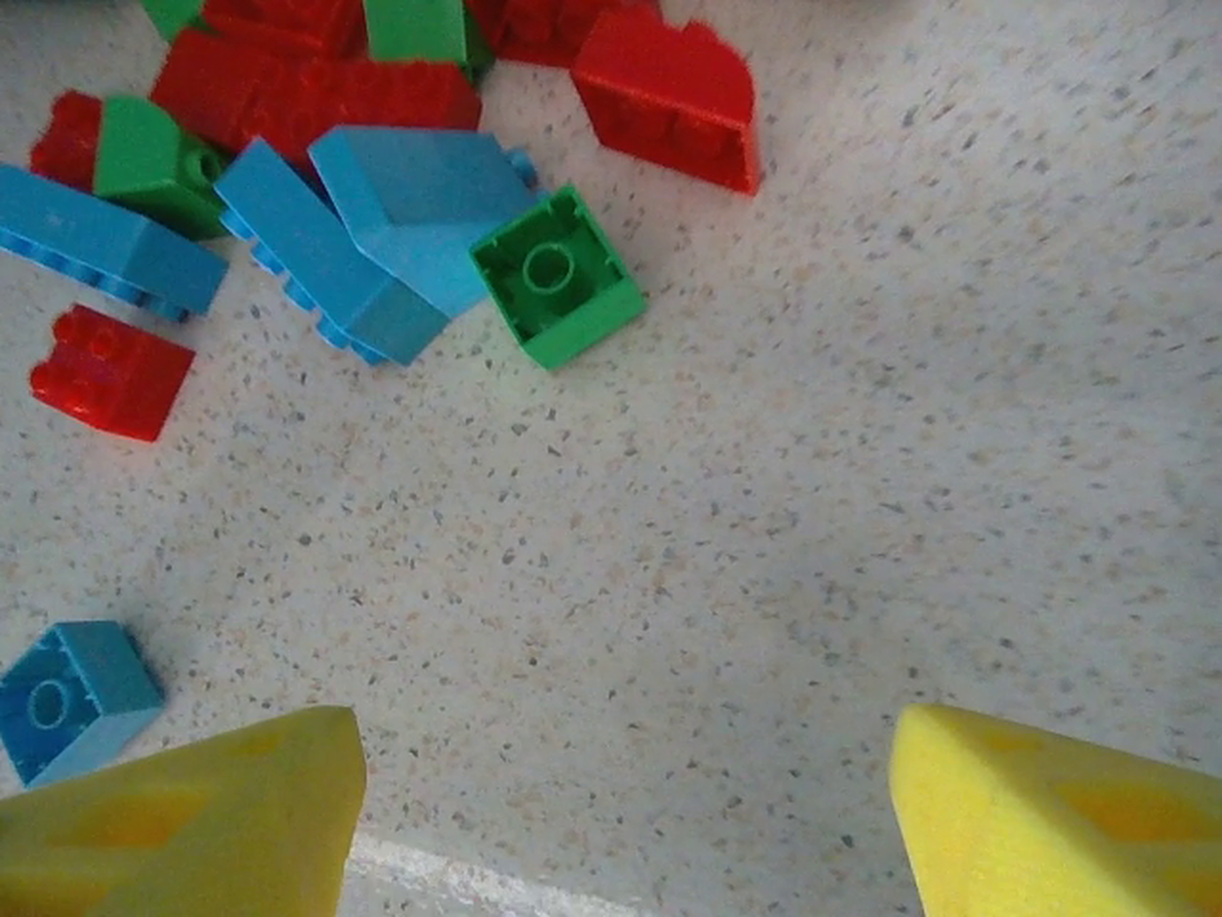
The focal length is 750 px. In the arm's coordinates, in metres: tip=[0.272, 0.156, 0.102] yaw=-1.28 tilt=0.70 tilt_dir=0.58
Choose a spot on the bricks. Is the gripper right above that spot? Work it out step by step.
Bricks: pixel (411, 220)
Spot straight below the gripper: (713, 685)
Error right in the picture ≈ -0.060 m
Error up in the picture ≈ 0.106 m
Picture right, in the arm's axes = (cos(yaw), sin(yaw)) = (cos(-1.28), sin(-1.28)) = (0.287, -0.958)
Picture up, in the arm's axes = (-sin(yaw), cos(yaw)) = (0.958, 0.287)
Move = error right × picture right + error up × picture up = -0.060 × (0.287, -0.958) + 0.106 × (0.958, 0.287) = (0.084, 0.088) m
Target = tip + move = (0.272, 0.156) + (0.084, 0.088) = (0.356, 0.244) m
Distance to move = √(0.084² + 0.088²) = 0.122 m
Lined up (within 0.02 m)? 0.122 ≥ 0.02, so no
